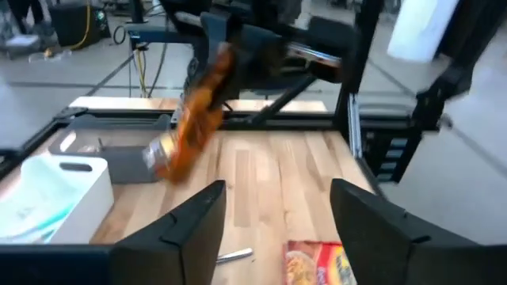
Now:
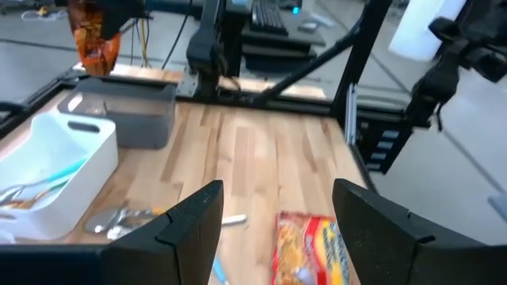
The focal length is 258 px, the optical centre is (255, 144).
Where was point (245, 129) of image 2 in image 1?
[246, 152]
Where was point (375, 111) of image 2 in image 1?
[380, 119]
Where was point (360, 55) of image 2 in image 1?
[356, 65]
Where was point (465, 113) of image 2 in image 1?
[474, 110]
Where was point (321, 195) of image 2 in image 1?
[330, 216]
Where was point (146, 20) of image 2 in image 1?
[142, 52]
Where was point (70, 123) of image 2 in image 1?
[61, 164]
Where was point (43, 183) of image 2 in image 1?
[34, 231]
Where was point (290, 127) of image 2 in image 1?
[292, 145]
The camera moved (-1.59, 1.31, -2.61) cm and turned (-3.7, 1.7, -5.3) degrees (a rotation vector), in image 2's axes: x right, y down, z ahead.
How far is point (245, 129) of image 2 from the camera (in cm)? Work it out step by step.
In image 1: (246, 152)
Lens distortion: small
Without the rotation = (246, 152) rotated by (3.7, -1.7, 5.3) degrees = (238, 134)
Disparity in x = 238 − 245 = -7 px, too small to triangulate
Depth by eye ≈ 62.5 cm
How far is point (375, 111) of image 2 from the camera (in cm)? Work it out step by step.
In image 1: (380, 119)
Lens distortion: small
Without the rotation = (380, 119) rotated by (3.7, -1.7, 5.3) degrees = (374, 114)
Disparity in y = 114 − 111 = 3 px, too small to triangulate
Depth by eye ≈ 74.4 cm
